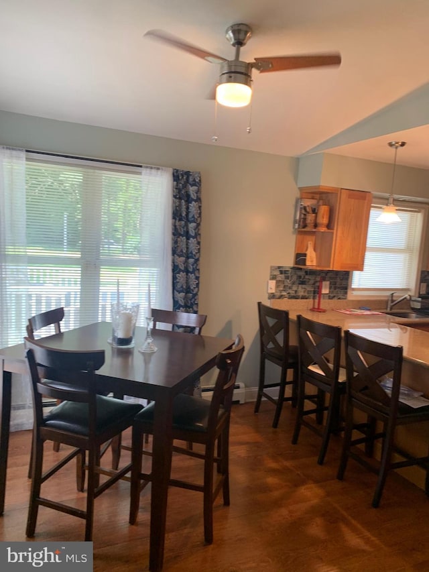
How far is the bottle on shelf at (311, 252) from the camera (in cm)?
364.3
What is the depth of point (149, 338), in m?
2.170
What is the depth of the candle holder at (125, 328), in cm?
218.6
